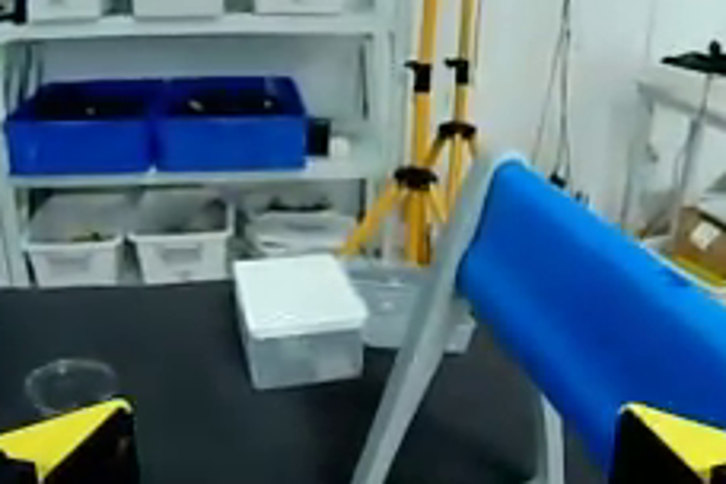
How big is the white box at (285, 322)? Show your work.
Physical size ≈ 10.9 cm
Edge pixels: (241, 327), (368, 314)
Size in the image = sqrt((368 - 241)^2 + (327 - 314)^2) = 128 px
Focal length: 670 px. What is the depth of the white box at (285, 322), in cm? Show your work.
Distance = focal length * physical size / size in the image = 670 * 10.9 / 128 = 57.1 cm
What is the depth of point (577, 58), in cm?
263.2
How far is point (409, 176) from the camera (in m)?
1.80
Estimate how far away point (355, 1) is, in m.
2.18
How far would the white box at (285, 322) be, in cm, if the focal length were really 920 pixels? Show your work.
Distance = focal length * physical size / size in the image = 920 * 10.9 / 128 = 78.3 cm
